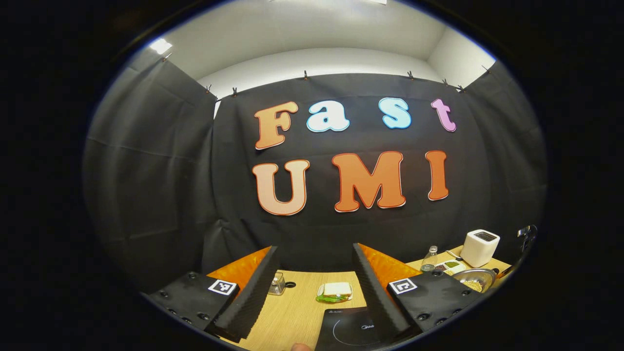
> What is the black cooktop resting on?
It is on the light wooden table.
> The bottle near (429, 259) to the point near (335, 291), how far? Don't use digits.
Fourteen inches.
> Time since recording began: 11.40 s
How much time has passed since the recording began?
11.40 s
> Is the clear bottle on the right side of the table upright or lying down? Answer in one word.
Upright
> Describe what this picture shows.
A fisheye view past two gripper fingers shows a wooden table with a few kitchen items, in front of black curtains with large colourful letters on them.
